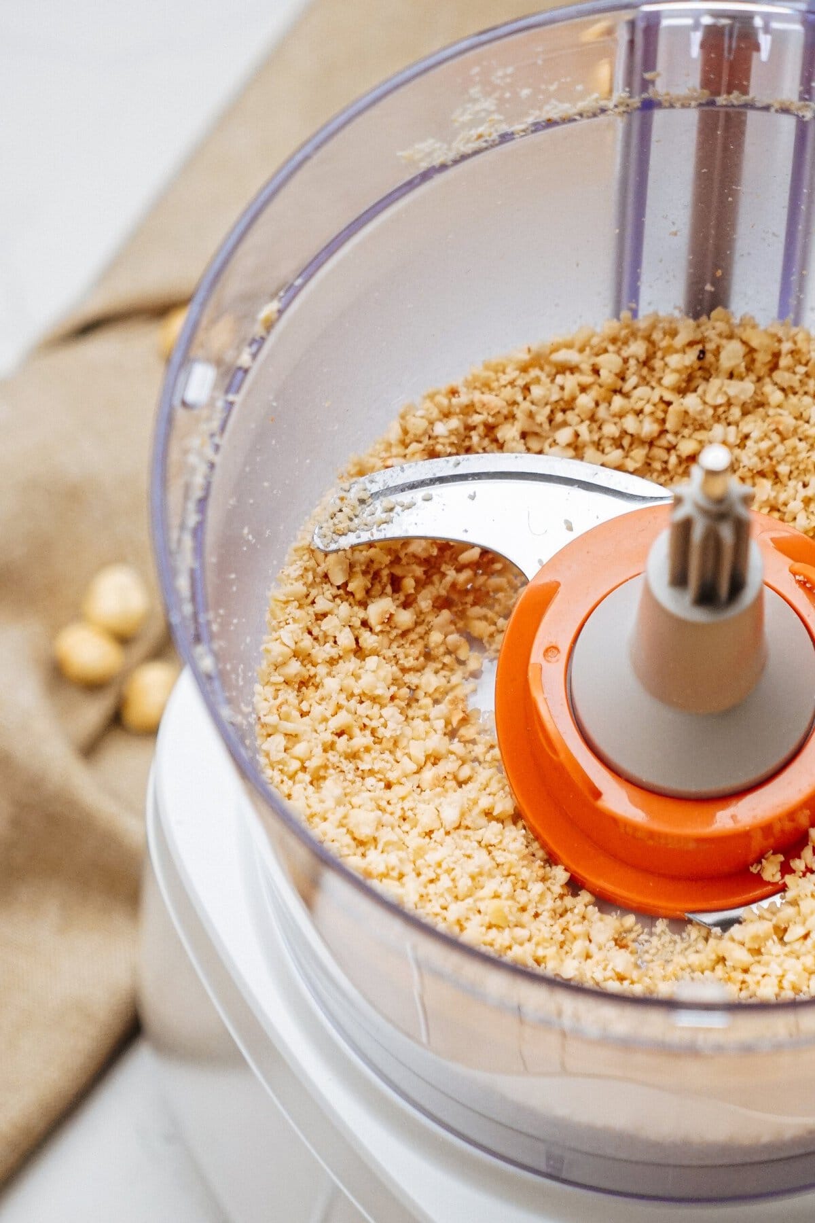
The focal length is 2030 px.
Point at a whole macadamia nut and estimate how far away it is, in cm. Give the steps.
Pixel: (116, 600)
Endpoints: (113, 565), (122, 640)
Apparent span = sqrt((122 - 113)^2 + (640 - 565)^2) = 76 px
Physical span: about 1.7 cm
Depth = focal length * physical span / apparent span = 2030 * 1.7 / 76 = 45.4 cm
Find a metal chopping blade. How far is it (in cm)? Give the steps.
Pixel: (492, 520)
Endpoints: (405, 465), (778, 898)
Apparent span = sqrt((778 - 405)^2 + (898 - 465)^2) = 572 px
Physical span: about 9.3 cm
Depth = focal length * physical span / apparent span = 2030 * 9.3 / 572 = 33.0 cm
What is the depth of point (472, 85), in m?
0.34
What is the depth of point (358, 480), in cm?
33.4
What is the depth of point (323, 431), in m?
0.34
